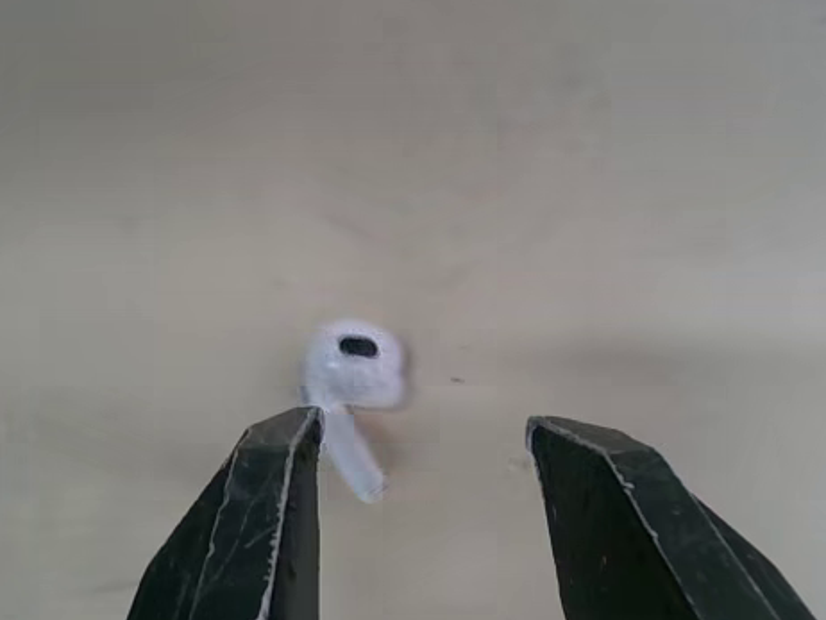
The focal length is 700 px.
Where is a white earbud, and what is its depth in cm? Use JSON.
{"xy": [353, 365], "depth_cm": 11.3}
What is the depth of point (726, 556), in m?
0.06
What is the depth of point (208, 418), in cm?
11.3
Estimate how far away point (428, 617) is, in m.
0.10
